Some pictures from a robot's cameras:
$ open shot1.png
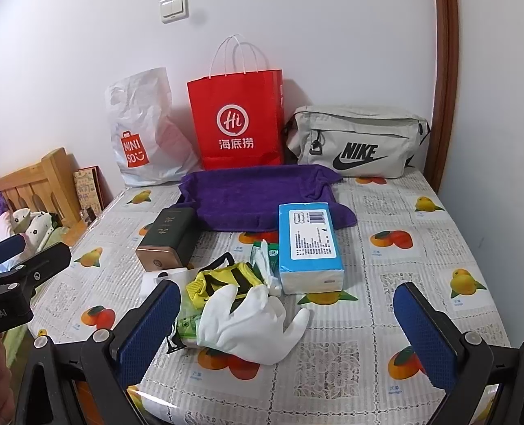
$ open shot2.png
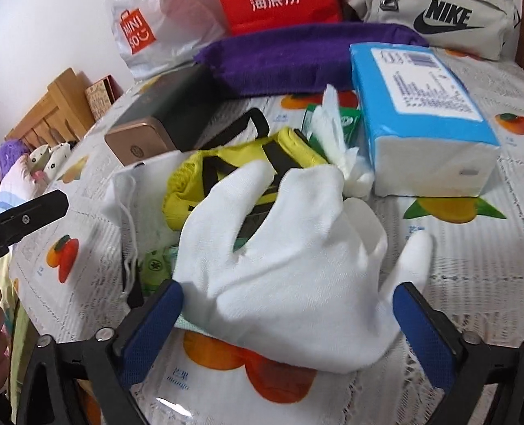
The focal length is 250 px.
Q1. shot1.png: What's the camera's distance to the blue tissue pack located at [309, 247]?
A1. around 14.1 inches

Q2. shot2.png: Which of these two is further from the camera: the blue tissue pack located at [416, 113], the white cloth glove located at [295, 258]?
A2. the blue tissue pack

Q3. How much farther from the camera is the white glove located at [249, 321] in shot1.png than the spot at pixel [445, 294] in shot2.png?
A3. 6.6 inches

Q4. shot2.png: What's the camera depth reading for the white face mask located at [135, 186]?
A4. around 7.0 inches

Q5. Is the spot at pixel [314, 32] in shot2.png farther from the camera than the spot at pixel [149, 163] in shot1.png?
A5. no

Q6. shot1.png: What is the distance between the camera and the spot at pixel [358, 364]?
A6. around 9.9 inches

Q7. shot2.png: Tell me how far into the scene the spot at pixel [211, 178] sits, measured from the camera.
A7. around 6.2 inches

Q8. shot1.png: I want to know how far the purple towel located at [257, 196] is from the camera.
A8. around 23.1 inches

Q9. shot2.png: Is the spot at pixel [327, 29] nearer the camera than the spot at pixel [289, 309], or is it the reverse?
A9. the spot at pixel [289, 309]

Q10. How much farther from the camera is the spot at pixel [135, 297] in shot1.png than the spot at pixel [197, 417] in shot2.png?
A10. 10.6 inches

